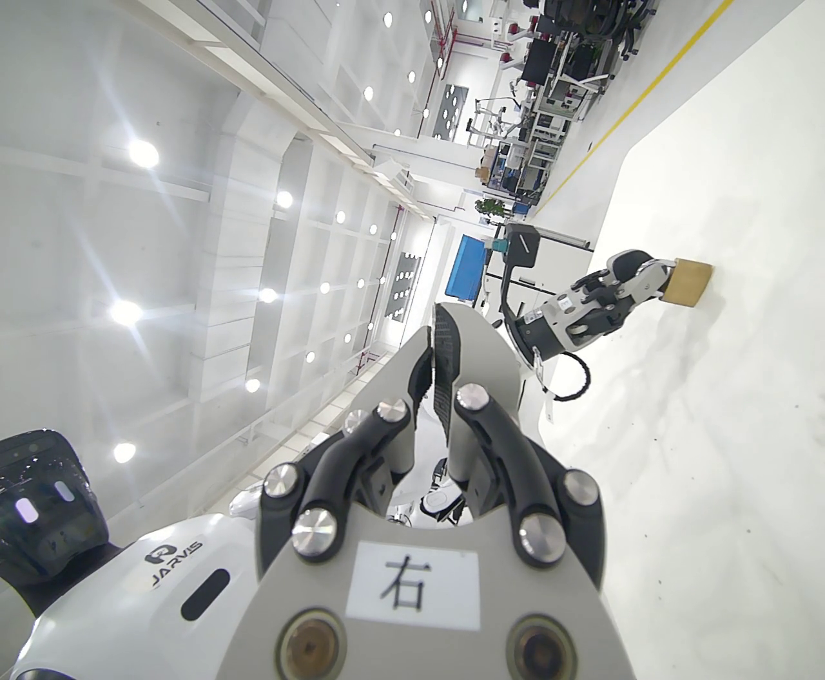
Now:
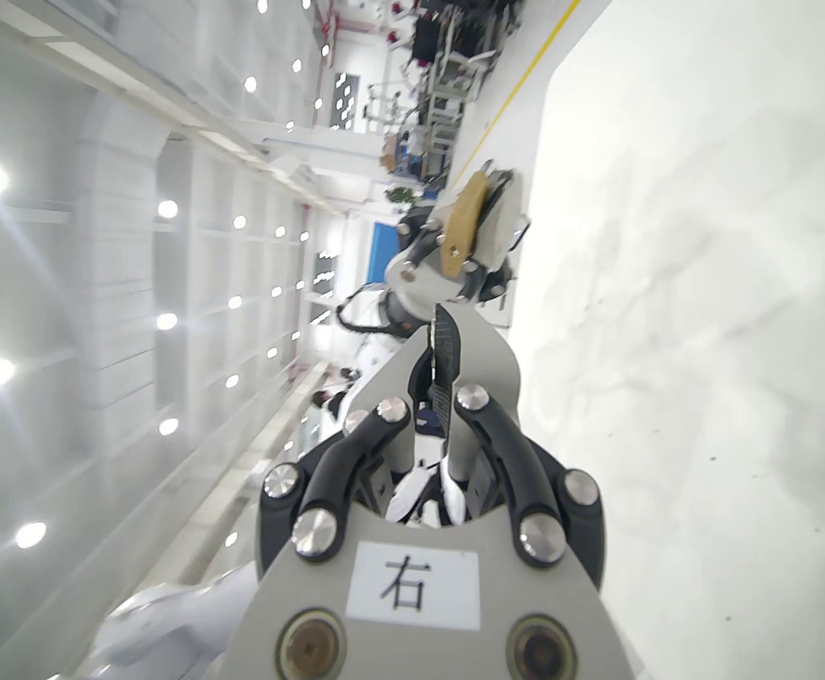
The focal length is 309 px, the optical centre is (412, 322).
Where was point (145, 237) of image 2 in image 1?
[263, 221]
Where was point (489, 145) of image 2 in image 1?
[590, 166]
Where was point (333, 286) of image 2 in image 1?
[412, 285]
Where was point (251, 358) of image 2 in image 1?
[329, 339]
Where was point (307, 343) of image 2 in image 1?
[379, 335]
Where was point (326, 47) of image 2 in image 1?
[440, 60]
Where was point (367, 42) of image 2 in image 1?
[481, 54]
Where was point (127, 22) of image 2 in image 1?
[271, 31]
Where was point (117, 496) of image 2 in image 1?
[202, 433]
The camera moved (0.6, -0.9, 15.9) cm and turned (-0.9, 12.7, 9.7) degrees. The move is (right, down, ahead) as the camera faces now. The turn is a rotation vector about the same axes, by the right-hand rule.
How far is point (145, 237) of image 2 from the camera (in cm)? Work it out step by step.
In image 1: (263, 221)
Lens distortion: too large to triangulate
Estimated depth ≈ 298.7 cm
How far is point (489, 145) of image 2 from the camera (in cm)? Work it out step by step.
In image 1: (590, 166)
Lens distortion: small
Corrected for the turn = (590, 166) rotated by (0.9, -12.7, -9.7) degrees = (483, 153)
Shift in y = 153 − 145 = 8 px, too small to triangulate
Estimated depth ≈ 341.1 cm
